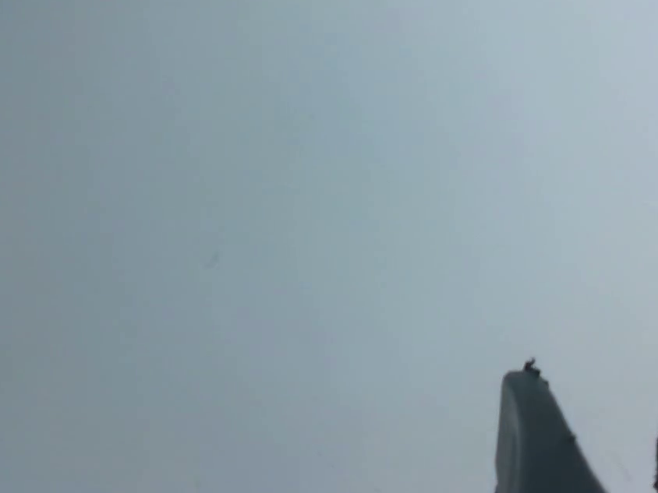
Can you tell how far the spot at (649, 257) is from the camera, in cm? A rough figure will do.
57

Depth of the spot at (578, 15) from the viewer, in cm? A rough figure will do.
57

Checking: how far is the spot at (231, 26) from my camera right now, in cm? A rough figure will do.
55

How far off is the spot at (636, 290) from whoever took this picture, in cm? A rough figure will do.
57

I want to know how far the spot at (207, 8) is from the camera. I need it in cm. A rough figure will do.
55

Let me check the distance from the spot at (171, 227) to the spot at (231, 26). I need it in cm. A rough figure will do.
16

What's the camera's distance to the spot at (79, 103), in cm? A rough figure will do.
55

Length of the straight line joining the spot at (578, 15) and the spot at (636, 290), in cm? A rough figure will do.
23

